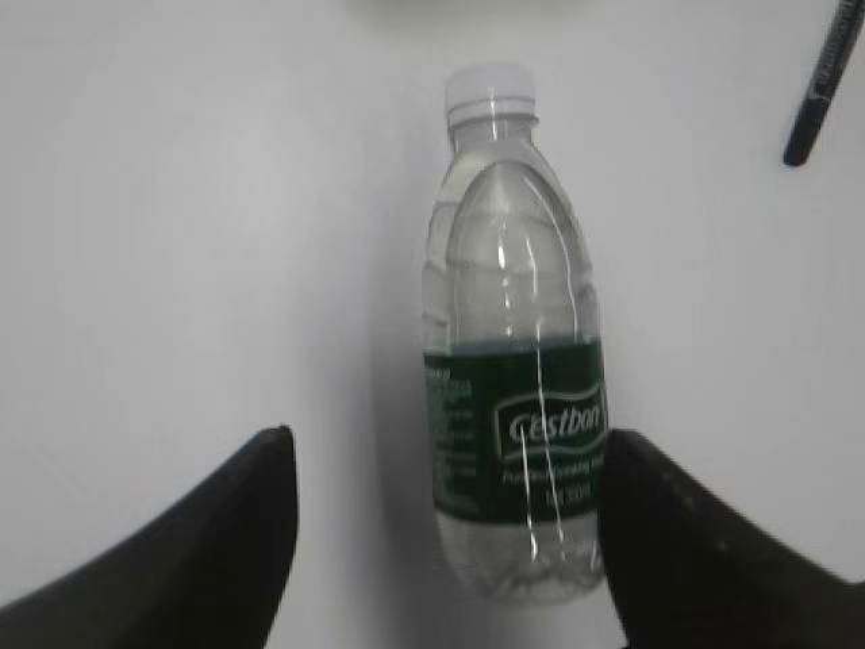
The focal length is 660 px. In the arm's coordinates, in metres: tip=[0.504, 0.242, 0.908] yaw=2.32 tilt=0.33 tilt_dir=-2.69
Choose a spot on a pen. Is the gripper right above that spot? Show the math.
Pen: at (821, 85)
Spot straight below the gripper: (405, 364)
Gap right in the picture ≈ 0.164 m
Gap up in the picture ≈ 0.110 m
Picture right, in the arm's axes = (cos(yaw), sin(yaw)) = (cos(2.32), sin(2.32)) = (-0.681, 0.732)
Picture up, in the arm's axes = (-sin(yaw), cos(yaw)) = (-0.732, -0.681)
Move = gap right * picture right + gap up * picture up = 0.164 * (-0.681, 0.732) + 0.110 * (-0.732, -0.681) = (-0.192, 0.045) m
Goal = tip + move = (0.504, 0.242) + (-0.192, 0.045) = (0.312, 0.287) m
Distance to move = sqrt((-0.192)^2 + 0.045^2) = 0.197 m
Lined up (within 0.02 m)? 0.197 >= 0.02, so no
